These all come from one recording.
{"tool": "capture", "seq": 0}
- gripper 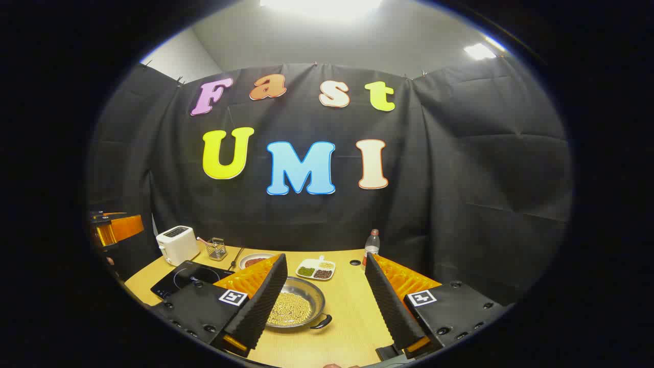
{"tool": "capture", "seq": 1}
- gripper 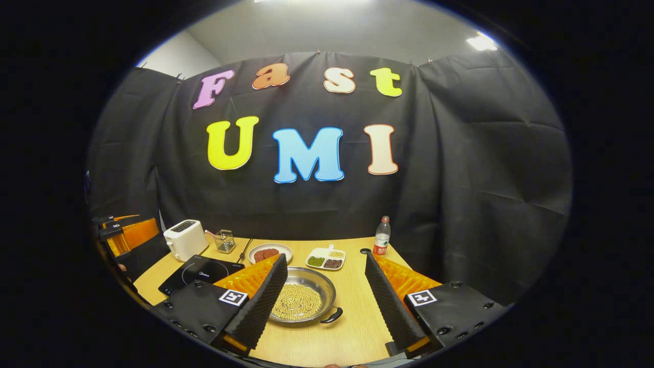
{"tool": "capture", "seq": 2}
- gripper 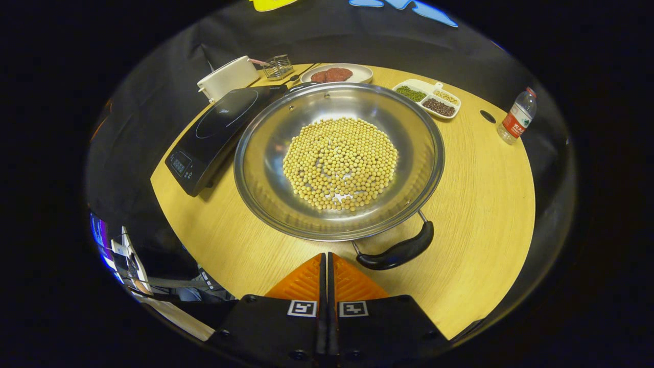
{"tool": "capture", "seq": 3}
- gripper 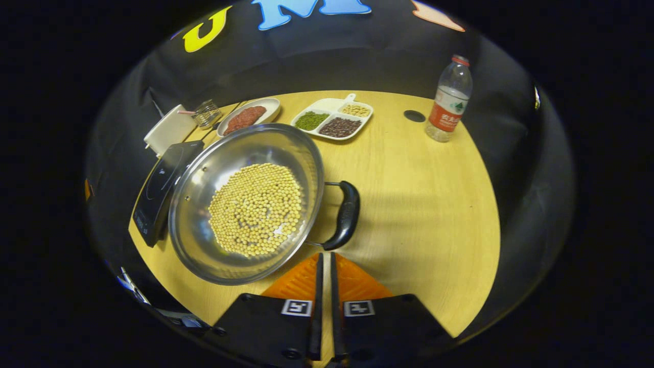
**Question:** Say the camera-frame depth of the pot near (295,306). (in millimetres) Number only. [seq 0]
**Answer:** 398

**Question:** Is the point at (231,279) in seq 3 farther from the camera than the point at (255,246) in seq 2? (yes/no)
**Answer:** no

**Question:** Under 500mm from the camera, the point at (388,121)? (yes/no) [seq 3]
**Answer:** yes

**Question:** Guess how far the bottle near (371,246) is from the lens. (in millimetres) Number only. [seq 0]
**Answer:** 610

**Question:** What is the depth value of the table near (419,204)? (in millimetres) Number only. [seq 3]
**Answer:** 208

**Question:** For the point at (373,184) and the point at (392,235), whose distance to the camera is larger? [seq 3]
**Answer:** point at (373,184)

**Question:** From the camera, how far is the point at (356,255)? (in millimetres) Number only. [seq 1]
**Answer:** 672

